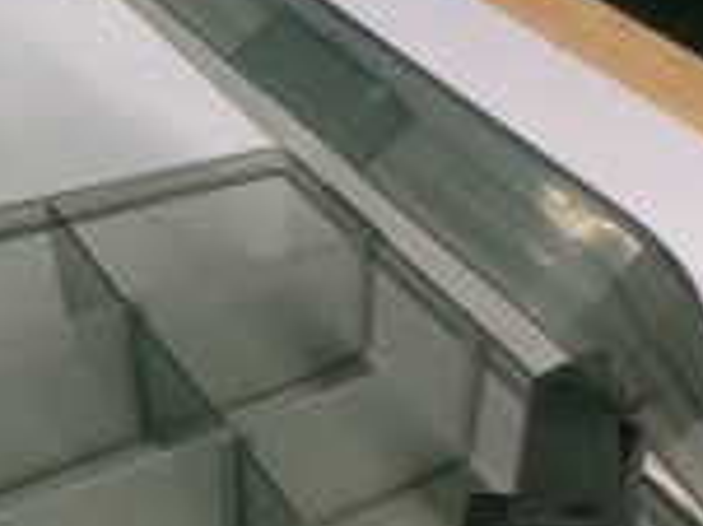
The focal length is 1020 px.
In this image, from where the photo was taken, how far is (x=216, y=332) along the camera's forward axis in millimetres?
260

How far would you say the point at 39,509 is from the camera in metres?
0.194

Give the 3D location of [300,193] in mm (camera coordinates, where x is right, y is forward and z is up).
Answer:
(-13, 299, 19)

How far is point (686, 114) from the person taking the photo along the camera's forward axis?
1.570ft

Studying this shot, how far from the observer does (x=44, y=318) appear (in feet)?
0.915

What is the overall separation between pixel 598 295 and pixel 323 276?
0.193 meters

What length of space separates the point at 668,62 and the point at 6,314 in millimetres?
371

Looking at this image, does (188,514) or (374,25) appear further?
(374,25)

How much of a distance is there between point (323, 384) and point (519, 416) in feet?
0.213

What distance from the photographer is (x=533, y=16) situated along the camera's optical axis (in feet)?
1.840

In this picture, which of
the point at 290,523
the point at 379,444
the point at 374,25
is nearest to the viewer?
the point at 290,523

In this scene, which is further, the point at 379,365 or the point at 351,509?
the point at 379,365

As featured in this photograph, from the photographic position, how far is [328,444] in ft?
0.749

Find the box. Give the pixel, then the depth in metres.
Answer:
(81, 449), 0.257 metres

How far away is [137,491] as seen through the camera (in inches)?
8.04

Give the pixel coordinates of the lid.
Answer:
(314, 76)

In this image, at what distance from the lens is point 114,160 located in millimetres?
376

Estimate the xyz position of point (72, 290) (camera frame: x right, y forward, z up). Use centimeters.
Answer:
(-6.6, 27.3, -0.8)
